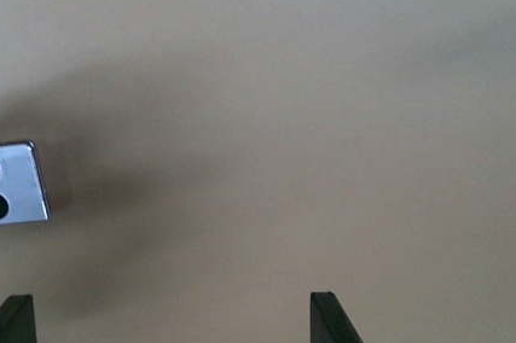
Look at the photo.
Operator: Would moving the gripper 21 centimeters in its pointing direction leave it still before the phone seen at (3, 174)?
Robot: Yes
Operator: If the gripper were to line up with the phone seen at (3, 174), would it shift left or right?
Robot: Left
